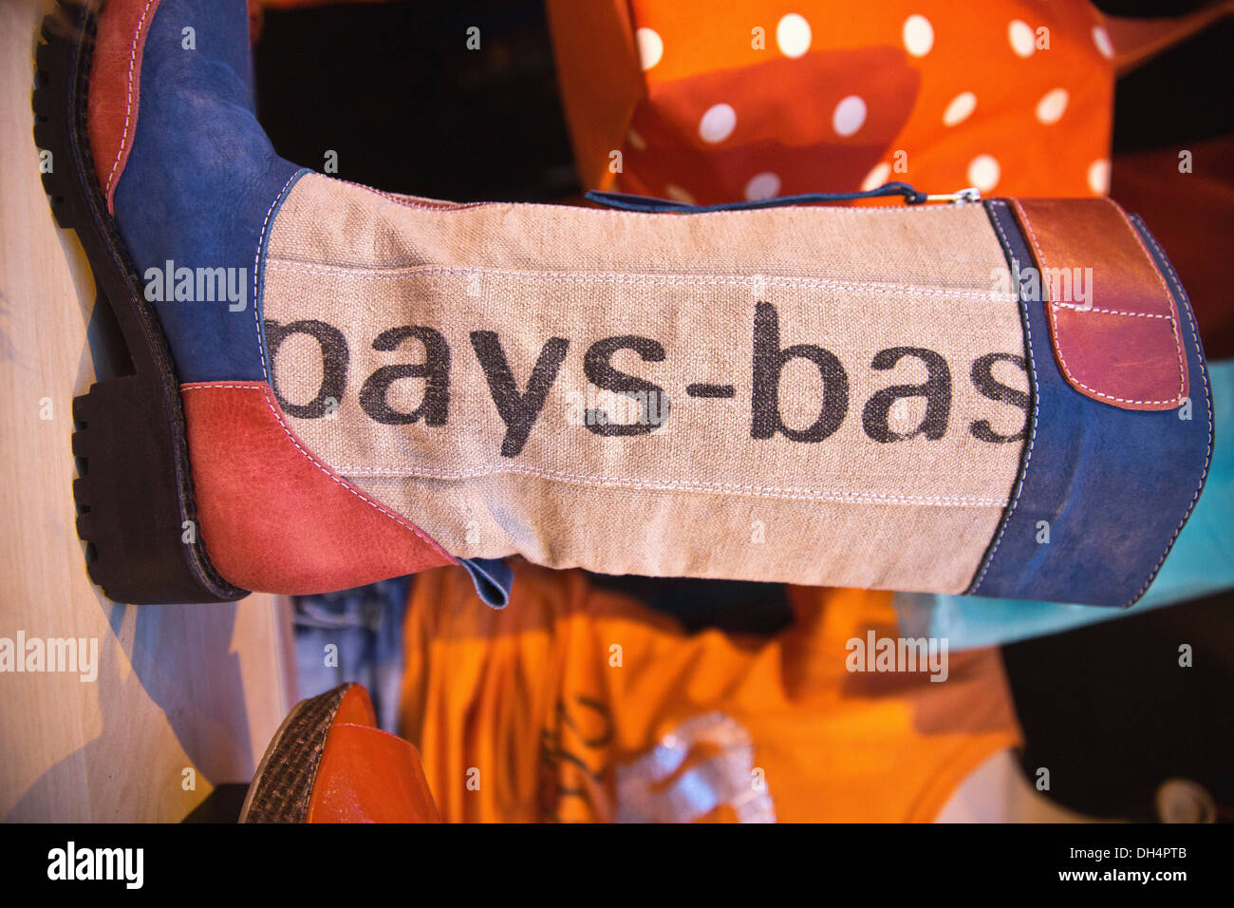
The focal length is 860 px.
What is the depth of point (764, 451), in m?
0.306
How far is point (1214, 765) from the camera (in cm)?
40.6
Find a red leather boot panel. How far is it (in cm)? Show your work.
Position in the image: (285, 503)
Edges: (181, 394), (386, 577)
Size in pixels = sqrt((386 - 181)^2 + (577 - 394)^2) = 275 px
Physical size: about 10.1 cm
Distance = focal length * physical size / size in pixels = 860 * 10.1 / 275 = 31.6 cm
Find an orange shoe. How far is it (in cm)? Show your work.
Position in the image: (338, 767)
Edges: (257, 767), (422, 772)
Size in pixels = sqrt((422 - 257)^2 + (772 - 767)^2) = 165 px
Physical size: about 6.2 cm
Distance = focal length * physical size / size in pixels = 860 * 6.2 / 165 = 32.3 cm
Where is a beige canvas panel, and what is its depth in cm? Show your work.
Position in the image: (702, 342)
Edges: (264, 312), (1017, 428)
Size in pixels = sqrt((1017 - 264)^2 + (428 - 312)^2) = 762 px
Physical size: about 27.6 cm
Distance = focal length * physical size / size in pixels = 860 * 27.6 / 762 = 31.1 cm
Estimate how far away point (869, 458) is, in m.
0.307
